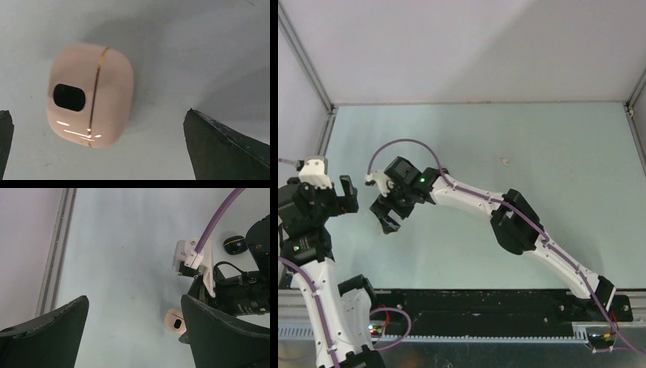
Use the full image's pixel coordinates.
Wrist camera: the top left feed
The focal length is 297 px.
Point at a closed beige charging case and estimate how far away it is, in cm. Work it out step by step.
Pixel: (89, 95)
Edge pixels: (80, 144), (98, 45)
Apparent span = √((98 - 80)² + (144 - 45)²) = 101 px
Physical span ≈ 5.1 cm
Distance = focal length × physical span / apparent span = 297 × 5.1 / 101 = 15.0 cm
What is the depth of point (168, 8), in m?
0.146
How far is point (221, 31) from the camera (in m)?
0.139
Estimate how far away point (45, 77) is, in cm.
17.7
